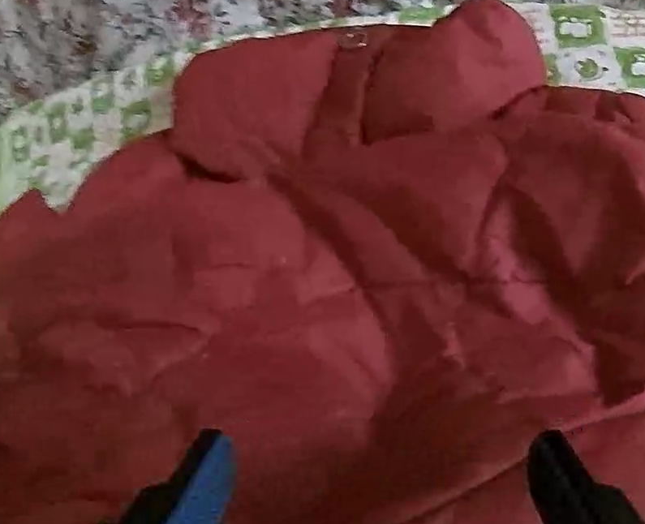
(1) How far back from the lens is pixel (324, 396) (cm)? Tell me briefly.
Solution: From the lens, pixel (324, 396) is about 16.7 cm away.
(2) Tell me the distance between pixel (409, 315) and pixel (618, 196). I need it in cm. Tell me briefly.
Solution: Taking depth into account, pixel (409, 315) and pixel (618, 196) are 8.9 cm apart.
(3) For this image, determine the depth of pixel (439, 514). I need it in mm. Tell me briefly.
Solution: In camera coordinates, pixel (439, 514) has a depth of 124 mm.
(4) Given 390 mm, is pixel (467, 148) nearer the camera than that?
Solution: Yes
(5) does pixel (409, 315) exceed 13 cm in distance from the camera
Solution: Yes
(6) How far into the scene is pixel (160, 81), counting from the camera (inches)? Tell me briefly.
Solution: The z-distance from the camera to pixel (160, 81) is 17.3 in.
